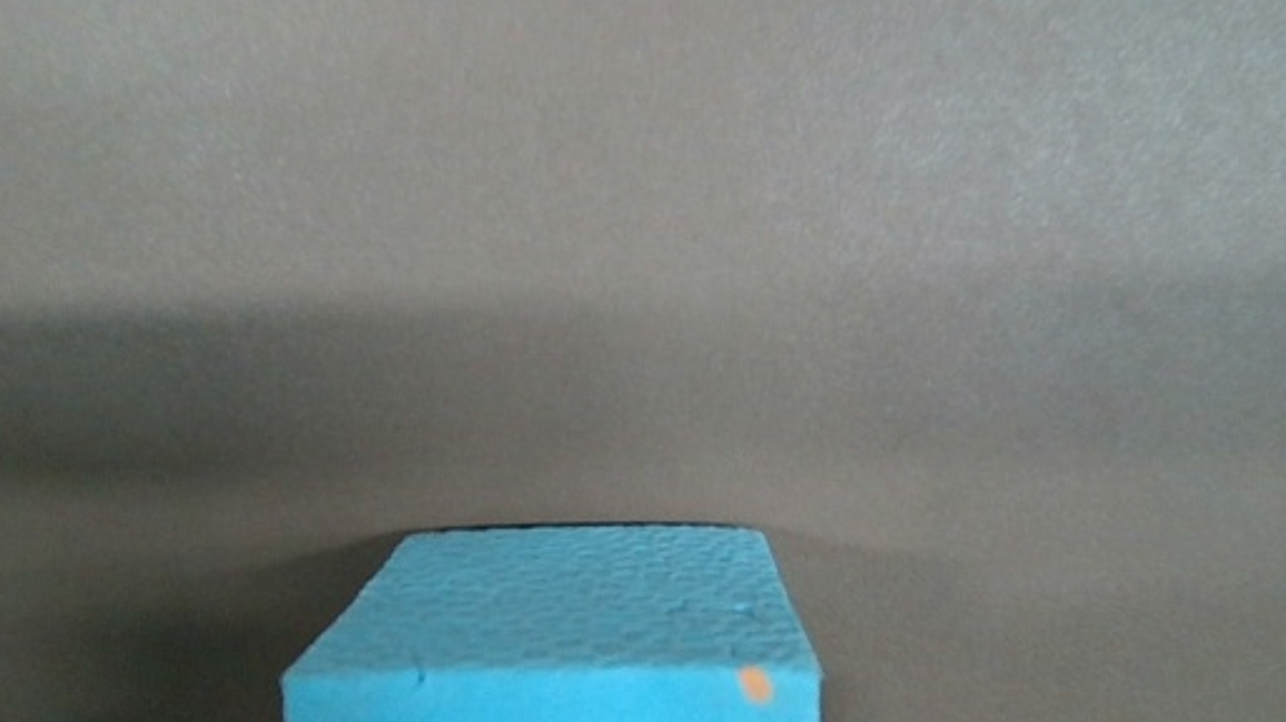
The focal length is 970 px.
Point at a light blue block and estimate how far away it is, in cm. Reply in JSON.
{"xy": [607, 685], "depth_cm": 10.0}
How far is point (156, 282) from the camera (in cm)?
16.3
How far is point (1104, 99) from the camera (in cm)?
15.7
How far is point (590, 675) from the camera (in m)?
0.100
